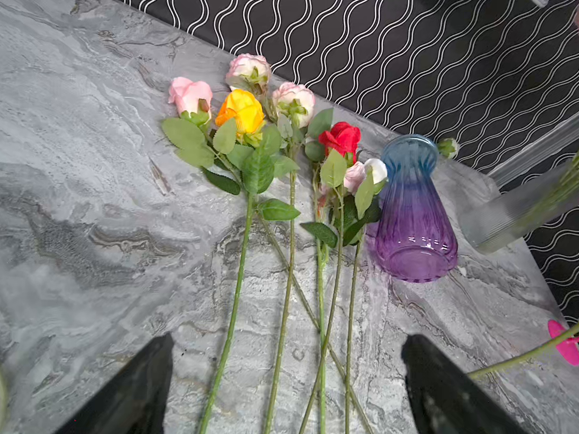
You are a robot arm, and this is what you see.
**Scanning this photo from bottom to top, which of the white flower at pixel (293, 98) or the blue-to-purple vase do you reach last?**
the white flower

**If the gripper's shell got scuffed by the blue-to-purple vase, which side, right or left in the camera's view, would the scuff most likely be on?**
right

**Which way should the wrist shift in the image, right or left, to go from hovering above the blue-to-purple vase to hovering above the white flower at pixel (293, 98)?**
left

